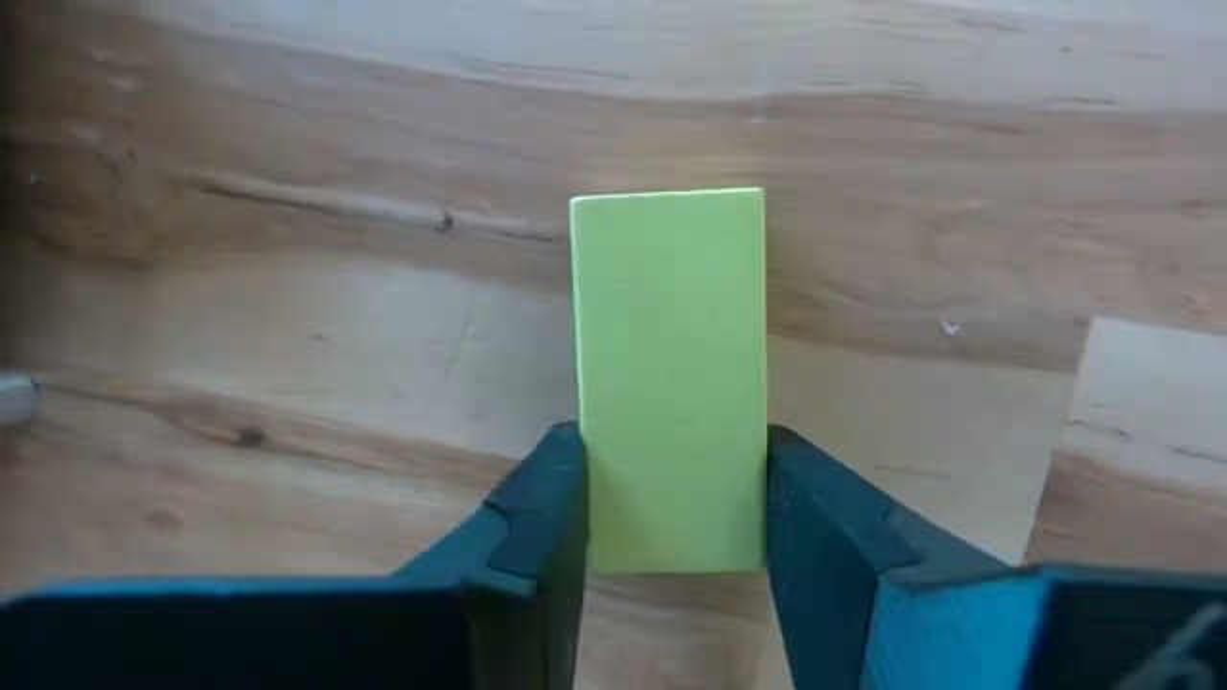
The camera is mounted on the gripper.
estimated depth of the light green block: 91 millimeters.
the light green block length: 57 millimeters.
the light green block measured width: 28 millimeters.
